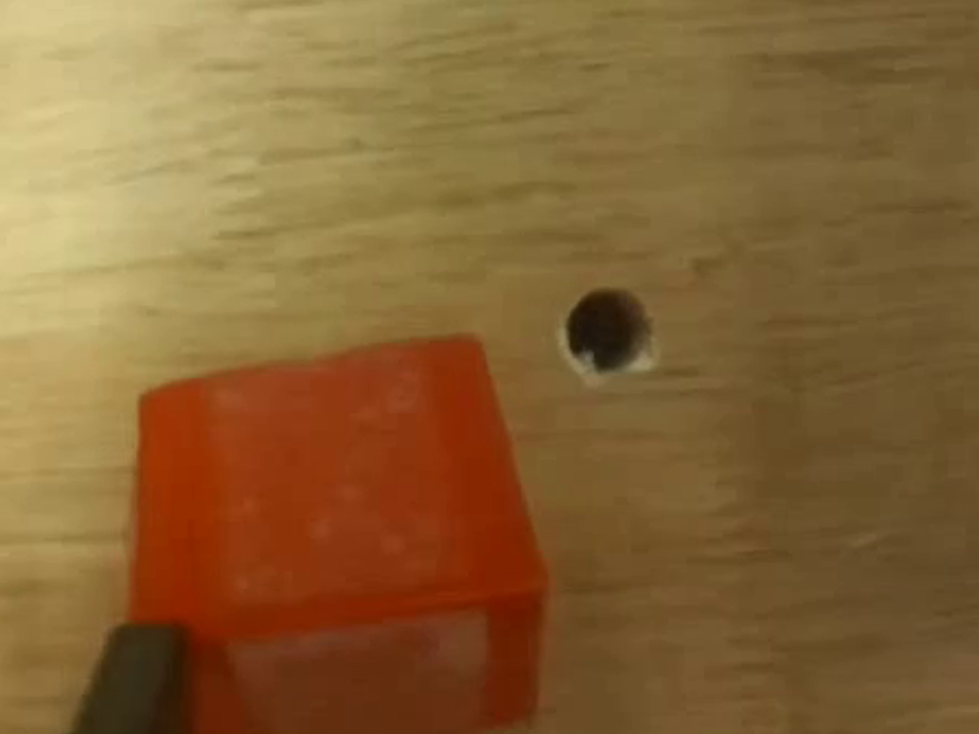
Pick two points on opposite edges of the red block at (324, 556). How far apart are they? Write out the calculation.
Actual size ~ 4.0 cm
Edge pixels: (133, 589), (528, 522)
Size in pixels = sqrt((528 - 133)**2 + (589 - 522)**2) = 401 px
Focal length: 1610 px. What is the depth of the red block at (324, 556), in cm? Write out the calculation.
Depth = focal length * actual size / size in pixels = 1610 * 4.0 / 401 = 16.1 cm
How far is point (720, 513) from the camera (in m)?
0.19
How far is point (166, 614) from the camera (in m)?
0.16
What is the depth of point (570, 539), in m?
0.19
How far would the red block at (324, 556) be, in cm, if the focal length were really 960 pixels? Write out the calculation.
Depth = focal length * actual size / size in pixels = 960 * 4.0 / 401 = 9.6 cm
